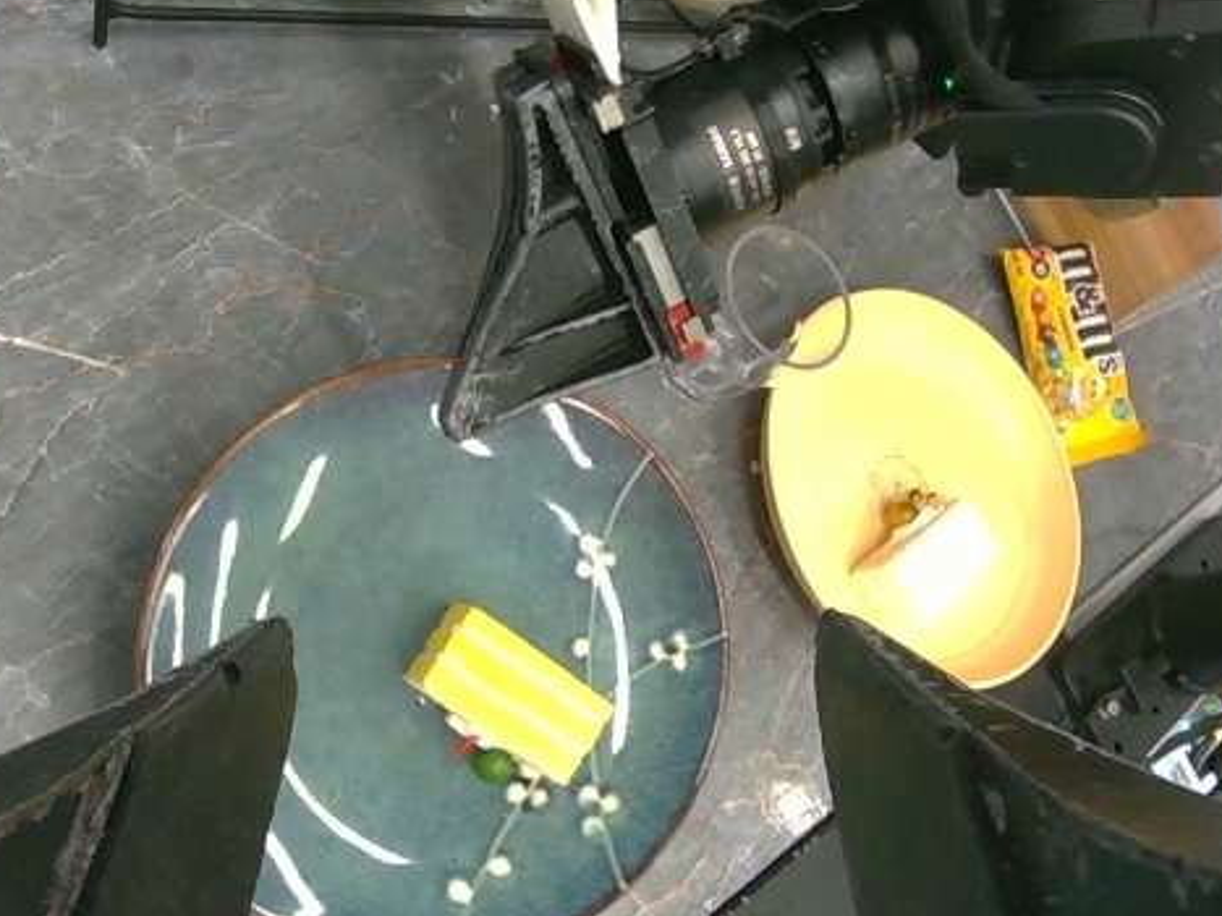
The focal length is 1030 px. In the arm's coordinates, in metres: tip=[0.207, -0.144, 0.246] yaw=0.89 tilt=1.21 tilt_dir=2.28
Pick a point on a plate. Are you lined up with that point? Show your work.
Plate: pixel (349, 522)
Where the gripper would land if lowered vertically: (271, 747)
Error right in the image ≈ 0.017 m
Error up in the image ≈ 0.076 m
Image right, in the arm's axes = (cos(yaw), sin(yaw)) = (cos(0.89), sin(0.89)) = (0.629, 0.777)
Image up, in the arm's axes = (-sin(yaw), cos(yaw)) = (-0.777, 0.629)
Move = error right · image right + error up · image up = 0.017 · (0.629, 0.777) + 0.076 · (-0.777, 0.629) = (-0.048, 0.061) m
New position = tip + move = (0.207, -0.144) + (-0.048, 0.061) = (0.159, -0.083) m
Distance to move = √((-0.048)² + 0.061²) = 0.078 m
Lined up (within 0.02 m)? 0.078 ≥ 0.02, so no
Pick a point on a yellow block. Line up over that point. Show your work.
Yellow block: pixel (477, 671)
Where the gripper would land if lowered vertically: (271, 747)
Error right in the image ≈ 0.059 m
Error up in the image ≈ 0.024 m
Image right, in the arm's axes = (cos(yaw), sin(yaw)) = (cos(0.89), sin(0.89)) = (0.629, 0.777)
Image up, in the arm's axes = (-sin(yaw), cos(yaw)) = (-0.777, 0.629)
Move = error right · image right + error up · image up = 0.059 · (0.629, 0.777) + 0.024 · (-0.777, 0.629) = (0.018, 0.061) m
New position = tip + move = (0.207, -0.144) + (0.018, 0.061) = (0.225, -0.083) m
Distance to move = √(0.018² + 0.061²) = 0.064 m
Lined up before the move (within 0.02 m)? 0.064 ≥ 0.02, so no
